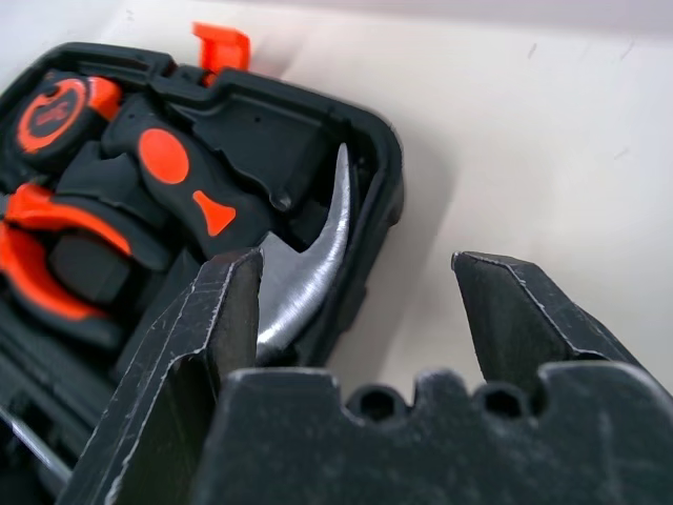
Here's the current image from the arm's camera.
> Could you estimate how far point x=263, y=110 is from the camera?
I'd say 178 millimetres.
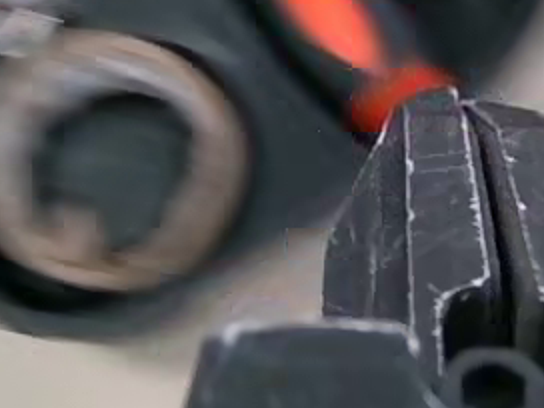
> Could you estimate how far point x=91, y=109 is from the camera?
I'd say 176 millimetres.
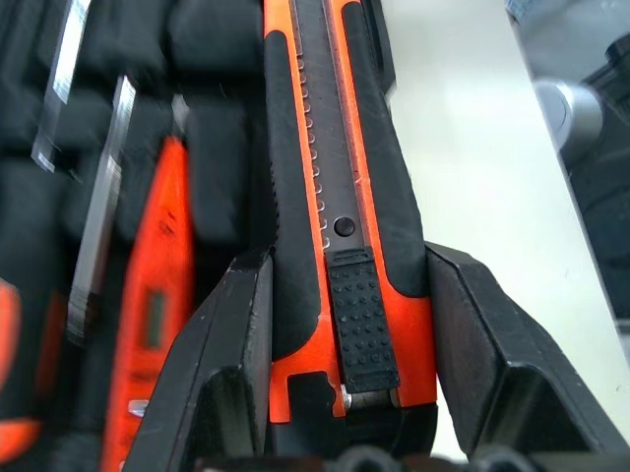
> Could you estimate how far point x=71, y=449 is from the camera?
I'd say 99 millimetres.
